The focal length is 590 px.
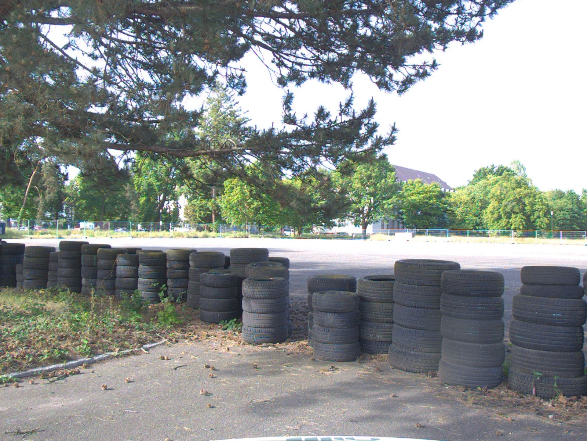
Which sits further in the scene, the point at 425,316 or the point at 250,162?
the point at 250,162

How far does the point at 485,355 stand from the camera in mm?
5758

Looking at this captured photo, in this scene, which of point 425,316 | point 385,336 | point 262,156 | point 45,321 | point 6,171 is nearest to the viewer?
point 425,316

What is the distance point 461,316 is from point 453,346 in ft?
1.04

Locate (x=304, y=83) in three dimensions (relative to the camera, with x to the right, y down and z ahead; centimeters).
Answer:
(21, -253, 1150)

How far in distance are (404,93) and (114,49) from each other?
18.3 ft

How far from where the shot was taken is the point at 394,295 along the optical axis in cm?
707

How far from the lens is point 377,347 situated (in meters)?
7.13

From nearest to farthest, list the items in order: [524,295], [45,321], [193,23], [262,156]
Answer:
[193,23] < [524,295] < [45,321] < [262,156]

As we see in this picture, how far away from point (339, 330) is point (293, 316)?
265 centimetres

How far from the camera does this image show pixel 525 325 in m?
5.72

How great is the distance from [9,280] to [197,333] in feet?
26.4

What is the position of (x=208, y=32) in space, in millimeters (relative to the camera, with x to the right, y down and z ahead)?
(-541, -1144, 3779)

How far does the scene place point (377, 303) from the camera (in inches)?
280

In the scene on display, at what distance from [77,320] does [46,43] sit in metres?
4.20

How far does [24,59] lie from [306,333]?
5072 mm

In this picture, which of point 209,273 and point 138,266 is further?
point 138,266

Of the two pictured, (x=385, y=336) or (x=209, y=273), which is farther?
(x=209, y=273)

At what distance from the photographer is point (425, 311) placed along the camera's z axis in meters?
6.39

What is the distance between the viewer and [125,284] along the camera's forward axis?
1185cm

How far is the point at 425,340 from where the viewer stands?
643cm

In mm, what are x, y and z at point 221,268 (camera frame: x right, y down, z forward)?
(-1346, 851, 11035)

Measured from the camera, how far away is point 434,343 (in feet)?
21.0
